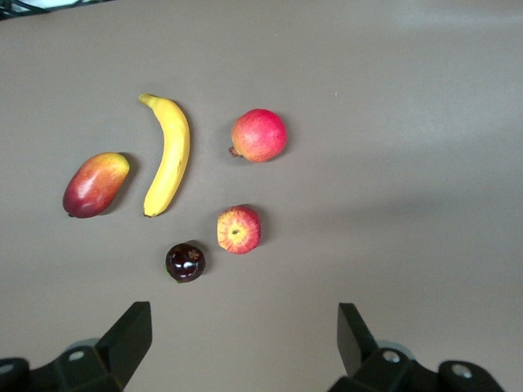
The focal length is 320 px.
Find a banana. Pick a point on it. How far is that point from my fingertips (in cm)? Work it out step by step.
Where the fingertips would meet: at (244, 319), depth ≈ 16.4 cm
Banana: at (169, 114), depth ≈ 46.7 cm
Forward = object depth - fingertip depth = 46.7 - 16.4 = 30.3 cm
Right of the fingertips ≈ -12.9 cm
Down from the fingertips ≈ -18.8 cm
Distance = sqrt(forward^2 + right^2 + down^2) = sqrt(30.3^2 + (-12.9)^2 + (-18.8)^2) = 37.9 cm
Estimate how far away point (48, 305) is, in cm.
54.4
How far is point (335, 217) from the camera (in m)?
0.509
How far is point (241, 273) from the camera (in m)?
0.525
